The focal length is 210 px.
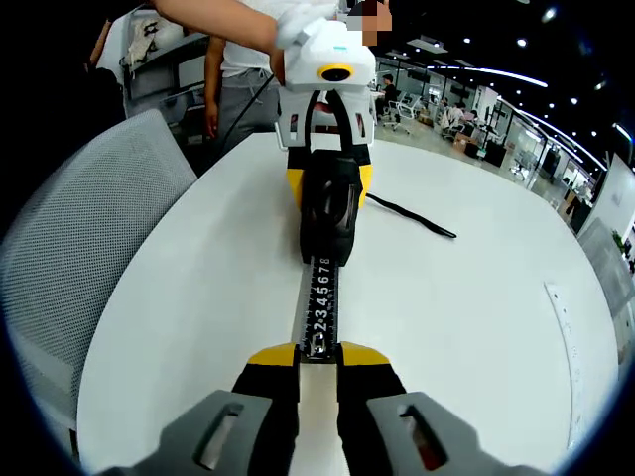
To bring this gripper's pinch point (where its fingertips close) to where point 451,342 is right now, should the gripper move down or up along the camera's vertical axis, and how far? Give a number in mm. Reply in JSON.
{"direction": "down", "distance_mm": 22}

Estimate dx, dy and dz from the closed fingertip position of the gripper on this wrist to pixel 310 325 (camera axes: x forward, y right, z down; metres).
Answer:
(0.000, -0.011, -0.011)

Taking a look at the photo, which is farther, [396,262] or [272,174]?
[272,174]

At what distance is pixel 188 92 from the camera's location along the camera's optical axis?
0.89 metres

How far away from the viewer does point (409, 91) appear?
4.08 meters

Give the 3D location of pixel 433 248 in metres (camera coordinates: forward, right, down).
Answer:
(0.218, 0.130, 0.005)

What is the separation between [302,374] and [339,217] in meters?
0.12

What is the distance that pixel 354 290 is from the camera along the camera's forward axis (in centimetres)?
17.5

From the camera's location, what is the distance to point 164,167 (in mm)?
243

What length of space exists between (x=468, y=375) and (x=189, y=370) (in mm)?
221

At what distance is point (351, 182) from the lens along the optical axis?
163 mm

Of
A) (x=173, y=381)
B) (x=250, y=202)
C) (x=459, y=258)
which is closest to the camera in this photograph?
(x=173, y=381)

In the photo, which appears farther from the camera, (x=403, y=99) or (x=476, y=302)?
(x=403, y=99)

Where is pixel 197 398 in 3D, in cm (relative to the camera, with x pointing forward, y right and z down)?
(9.9, -8.6, 10.8)

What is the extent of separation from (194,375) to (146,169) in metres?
0.28

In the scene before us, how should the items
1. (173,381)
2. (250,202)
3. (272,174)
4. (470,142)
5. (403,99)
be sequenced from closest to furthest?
(173,381), (250,202), (272,174), (470,142), (403,99)

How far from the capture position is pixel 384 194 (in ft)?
0.95

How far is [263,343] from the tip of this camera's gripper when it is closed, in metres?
0.05

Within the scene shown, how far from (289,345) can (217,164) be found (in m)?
0.37

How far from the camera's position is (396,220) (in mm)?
248

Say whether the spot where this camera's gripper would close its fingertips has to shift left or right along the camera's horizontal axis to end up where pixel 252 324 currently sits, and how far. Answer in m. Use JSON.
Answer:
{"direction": "left", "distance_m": 0.056}

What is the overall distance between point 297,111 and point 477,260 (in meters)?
0.26

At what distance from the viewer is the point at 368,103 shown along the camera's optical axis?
171mm

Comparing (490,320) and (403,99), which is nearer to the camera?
(490,320)

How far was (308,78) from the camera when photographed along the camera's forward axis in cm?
13.3

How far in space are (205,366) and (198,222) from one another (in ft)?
0.56

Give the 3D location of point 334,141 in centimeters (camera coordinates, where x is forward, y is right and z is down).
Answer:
(45.3, 3.4, -24.3)
